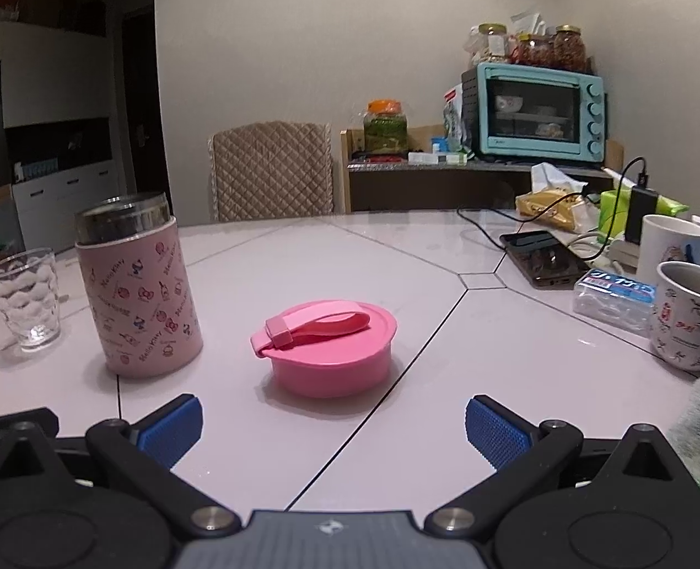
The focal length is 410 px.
Query: Any idea how far point x=483, y=119 is from point x=69, y=138?
[A] 435 centimeters
[B] 280 centimeters
Result: B
Query: From where the camera stands, is point x=483, y=119 or point x=92, y=98 closer?
[A] point x=483, y=119
[B] point x=92, y=98
Result: A
Query: How much distance separates the camera from point x=69, y=138?
[A] 66 centimeters
[B] 125 centimeters
[C] 236 centimeters
Result: C
